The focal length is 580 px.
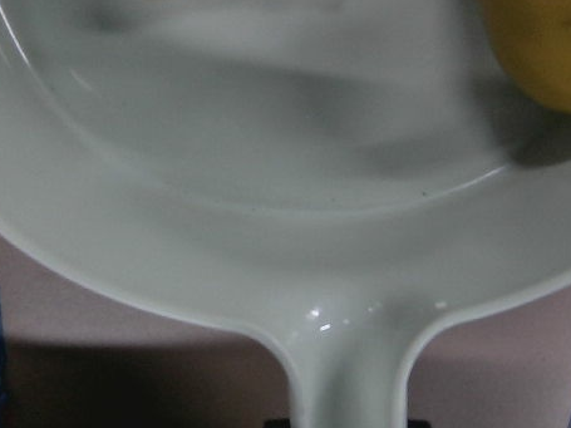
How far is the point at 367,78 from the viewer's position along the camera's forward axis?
182 mm

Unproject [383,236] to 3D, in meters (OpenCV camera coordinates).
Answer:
(0.029, 0.007, 0.175)

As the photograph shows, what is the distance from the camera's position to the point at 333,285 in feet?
0.511

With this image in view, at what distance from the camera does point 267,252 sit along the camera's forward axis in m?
0.169

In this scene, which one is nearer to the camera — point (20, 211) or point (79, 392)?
point (20, 211)

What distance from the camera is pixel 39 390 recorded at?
0.229 metres

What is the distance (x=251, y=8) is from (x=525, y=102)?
3.43 inches

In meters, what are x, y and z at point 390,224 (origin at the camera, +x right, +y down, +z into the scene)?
(0.033, 0.003, 0.179)

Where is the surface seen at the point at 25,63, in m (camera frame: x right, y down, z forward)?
(-0.075, -0.043, 0.173)

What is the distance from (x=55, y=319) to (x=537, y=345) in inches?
7.40

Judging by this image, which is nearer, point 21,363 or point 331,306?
point 331,306

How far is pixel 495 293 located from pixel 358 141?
69 millimetres

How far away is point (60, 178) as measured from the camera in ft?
0.530

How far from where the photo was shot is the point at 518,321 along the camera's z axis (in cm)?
22.5

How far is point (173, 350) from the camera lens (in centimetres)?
22.5

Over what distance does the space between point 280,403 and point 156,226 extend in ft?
0.341

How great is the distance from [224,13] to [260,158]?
0.044m

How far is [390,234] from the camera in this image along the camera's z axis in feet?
0.575

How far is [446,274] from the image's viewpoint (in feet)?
0.501

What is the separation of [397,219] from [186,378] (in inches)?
4.28

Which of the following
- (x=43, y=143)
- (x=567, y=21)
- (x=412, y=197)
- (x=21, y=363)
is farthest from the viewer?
(x=21, y=363)

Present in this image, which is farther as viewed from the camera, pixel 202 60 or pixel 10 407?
pixel 10 407

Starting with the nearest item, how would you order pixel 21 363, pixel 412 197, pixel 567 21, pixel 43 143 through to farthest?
pixel 567 21, pixel 43 143, pixel 412 197, pixel 21 363
